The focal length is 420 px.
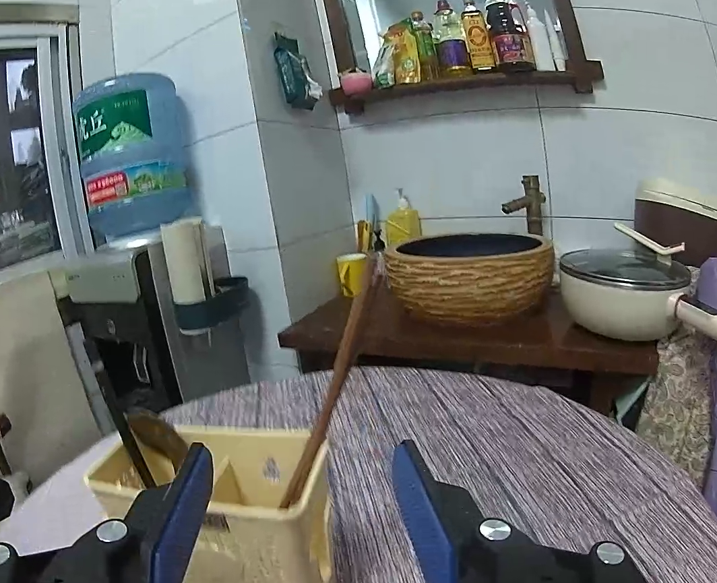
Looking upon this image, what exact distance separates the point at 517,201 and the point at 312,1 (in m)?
0.87

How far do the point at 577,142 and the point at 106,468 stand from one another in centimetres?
116.0

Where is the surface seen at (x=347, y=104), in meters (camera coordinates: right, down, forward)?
(-0.018, -0.549, 1.128)

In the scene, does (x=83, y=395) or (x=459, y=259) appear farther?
(x=83, y=395)

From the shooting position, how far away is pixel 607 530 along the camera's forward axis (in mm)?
277

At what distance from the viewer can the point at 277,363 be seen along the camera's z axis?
102.4 cm

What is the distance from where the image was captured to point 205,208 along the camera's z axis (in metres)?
0.97

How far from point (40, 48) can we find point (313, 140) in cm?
85.0

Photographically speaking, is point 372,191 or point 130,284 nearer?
point 130,284

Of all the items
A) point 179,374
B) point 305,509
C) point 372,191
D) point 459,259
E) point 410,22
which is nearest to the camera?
point 305,509

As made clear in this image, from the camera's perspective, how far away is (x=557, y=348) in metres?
0.66

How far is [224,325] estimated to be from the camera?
3.176 ft

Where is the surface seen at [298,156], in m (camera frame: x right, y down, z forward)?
(-0.143, -0.344, 1.001)

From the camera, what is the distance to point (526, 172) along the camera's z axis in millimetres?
1019

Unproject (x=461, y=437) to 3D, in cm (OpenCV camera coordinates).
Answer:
(12.5, 16.6, 45.7)

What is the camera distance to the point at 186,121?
92.5 centimetres

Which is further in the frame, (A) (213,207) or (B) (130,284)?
(A) (213,207)

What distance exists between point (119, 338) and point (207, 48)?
732 mm

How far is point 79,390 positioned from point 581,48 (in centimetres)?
159.3

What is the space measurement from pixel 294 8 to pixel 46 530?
1.30 meters

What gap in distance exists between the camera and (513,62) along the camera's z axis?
84.2cm

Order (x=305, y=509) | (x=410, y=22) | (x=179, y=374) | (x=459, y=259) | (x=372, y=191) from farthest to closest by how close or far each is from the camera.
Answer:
(x=372, y=191), (x=410, y=22), (x=179, y=374), (x=459, y=259), (x=305, y=509)

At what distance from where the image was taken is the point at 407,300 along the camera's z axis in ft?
2.79
